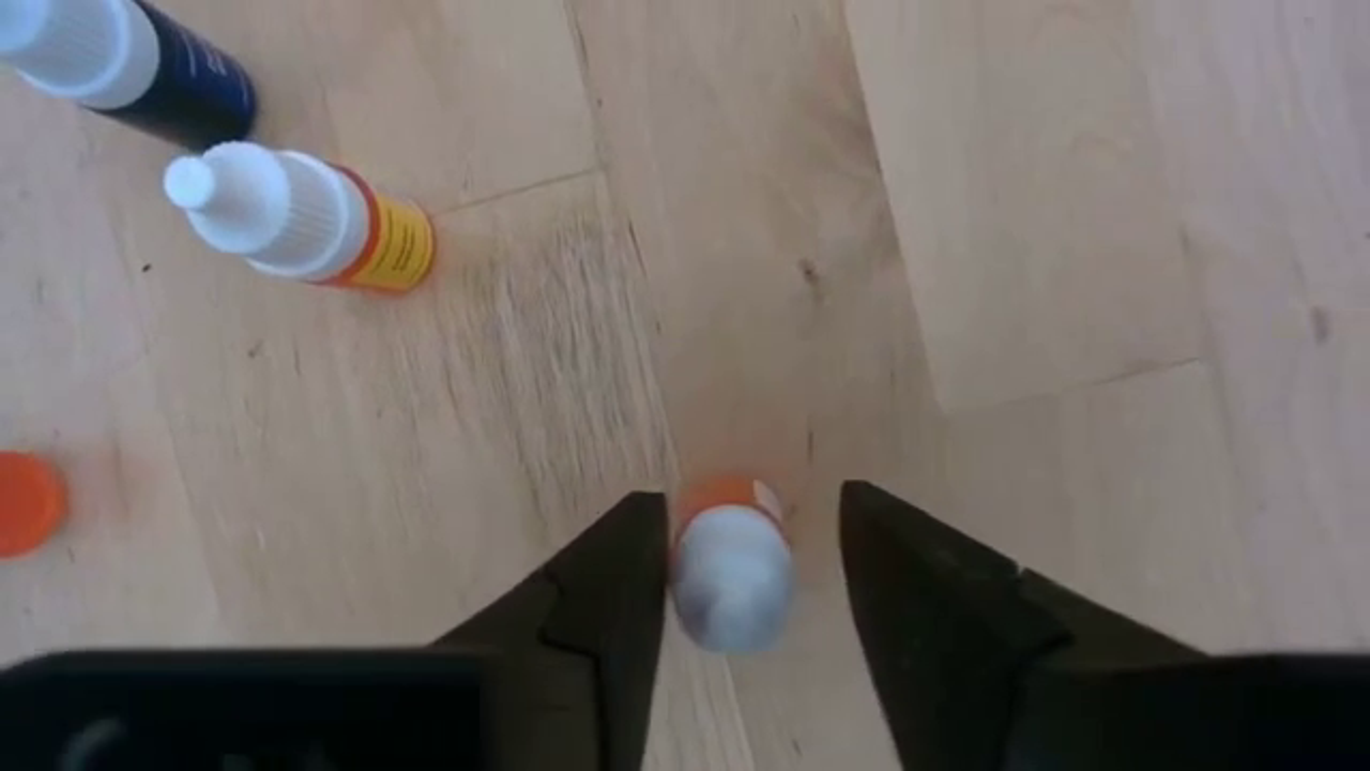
A sideways reach starts at the small bottle at (283, 210) and ends at the orange-red cap at (31, 480). Which image direction is that, right or left?
left

Suppose the small bottle at (283, 210) is moved to where the orange-red cap at (31, 480) now sits. Which way does it go in the image, right or left?
left

A shout from the camera bounces off each object. Which of the orange-red cap at (31, 480) or the small bottle at (283, 210) sends its echo back slower?
the orange-red cap

